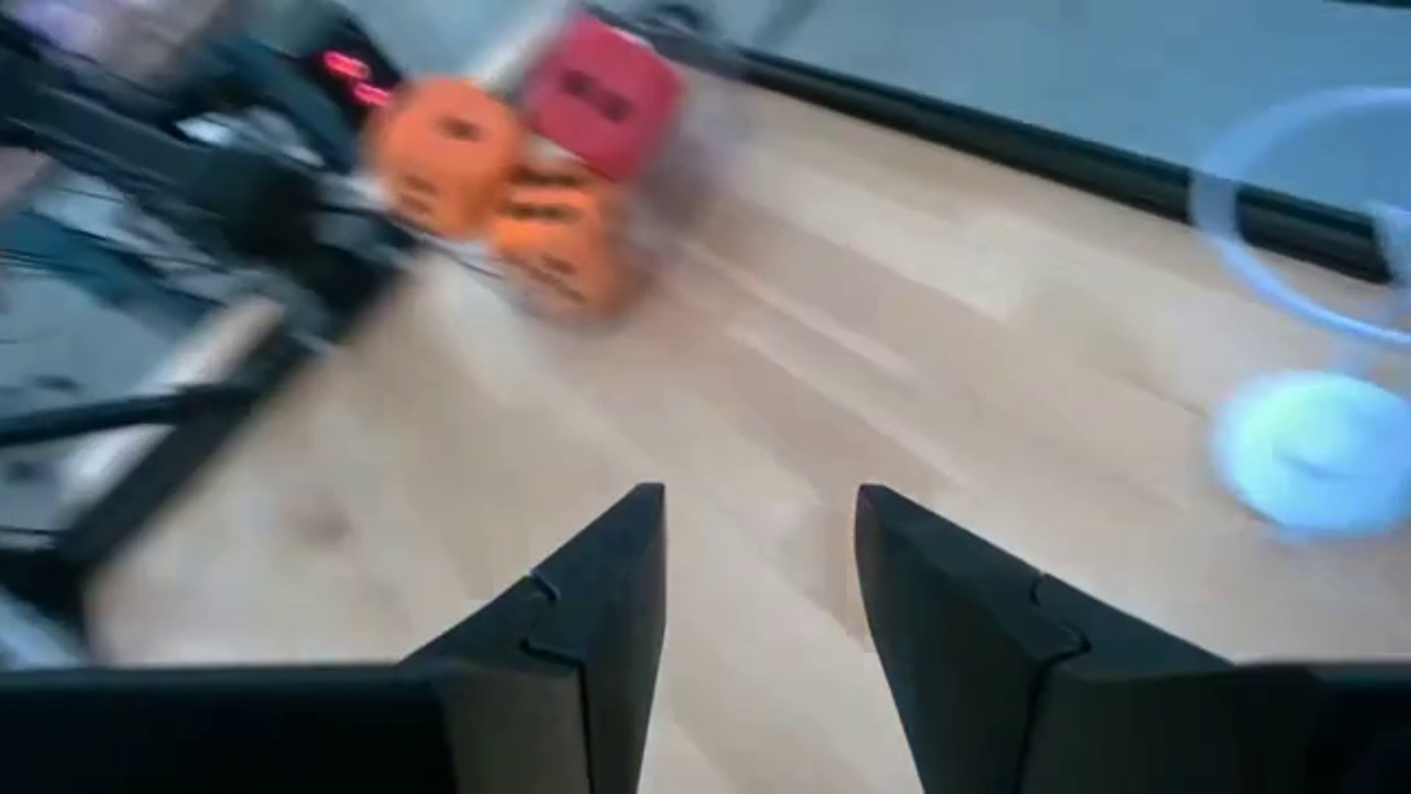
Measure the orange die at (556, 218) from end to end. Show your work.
True span: about 10.8 cm
Opposite edges: (550, 164), (567, 316)
Span in pixels = sqrt((567 - 550)^2 + (316 - 164)^2) = 153 px
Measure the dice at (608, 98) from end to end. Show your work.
True span: about 9.0 cm
Opposite edges: (545, 58), (665, 135)
Span in pixels = sqrt((665 - 545)^2 + (135 - 58)^2) = 143 px
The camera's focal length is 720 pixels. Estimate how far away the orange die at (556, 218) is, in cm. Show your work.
Distance from the camera = focal length * true span / span in pixels = 720 * 10.8 / 153 = 50.8 cm
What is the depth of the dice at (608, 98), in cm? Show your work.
Distance from the camera = focal length * true span / span in pixels = 720 * 9.0 / 143 = 45.3 cm
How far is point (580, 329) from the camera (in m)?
0.540
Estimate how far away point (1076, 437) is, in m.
0.357
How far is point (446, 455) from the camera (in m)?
0.532
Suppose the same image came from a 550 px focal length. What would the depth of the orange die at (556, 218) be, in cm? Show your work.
Distance from the camera = focal length * true span / span in pixels = 550 * 10.8 / 153 = 38.8 cm
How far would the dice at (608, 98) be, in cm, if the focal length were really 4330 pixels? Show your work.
Distance from the camera = focal length * true span / span in pixels = 4330 * 9.0 / 143 = 272.5 cm
